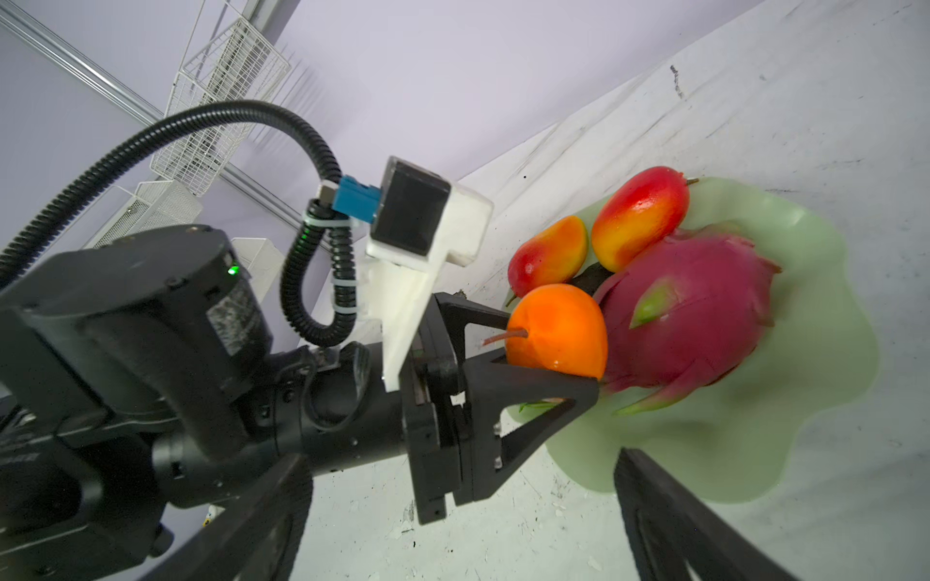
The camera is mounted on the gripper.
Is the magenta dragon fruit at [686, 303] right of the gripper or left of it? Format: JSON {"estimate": "right"}
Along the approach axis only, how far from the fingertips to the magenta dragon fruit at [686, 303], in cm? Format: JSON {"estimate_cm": 10.4}
